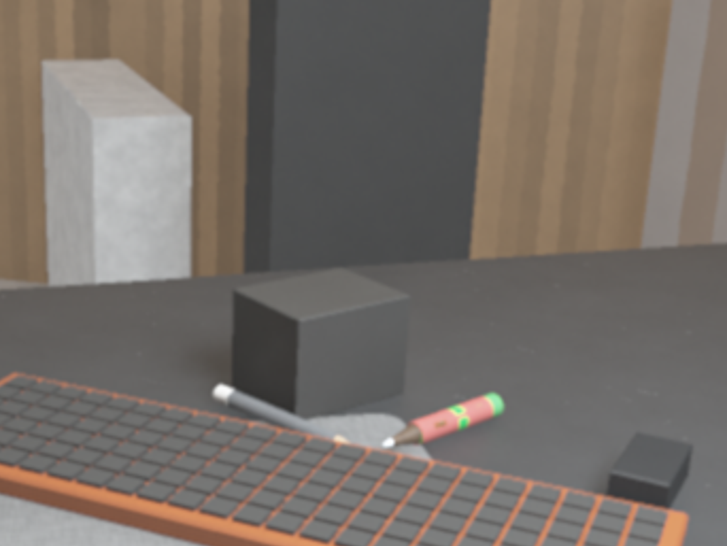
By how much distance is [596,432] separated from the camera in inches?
32.74

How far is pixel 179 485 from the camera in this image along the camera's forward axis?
27.11 inches

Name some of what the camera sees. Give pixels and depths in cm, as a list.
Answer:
- marker [271, 415]: 80.5 cm
- keyboard [317, 506]: 67.8 cm

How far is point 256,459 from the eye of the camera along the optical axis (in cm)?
72.3

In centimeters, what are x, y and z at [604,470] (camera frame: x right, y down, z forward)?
(14.4, 11.9, 77.8)

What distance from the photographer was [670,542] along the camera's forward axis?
26.28 inches

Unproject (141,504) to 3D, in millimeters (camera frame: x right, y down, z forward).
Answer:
(-118, 124, 670)

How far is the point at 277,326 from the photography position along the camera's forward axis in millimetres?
813

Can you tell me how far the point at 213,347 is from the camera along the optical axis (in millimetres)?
939

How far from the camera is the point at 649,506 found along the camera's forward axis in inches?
27.74

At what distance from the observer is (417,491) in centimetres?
69.8
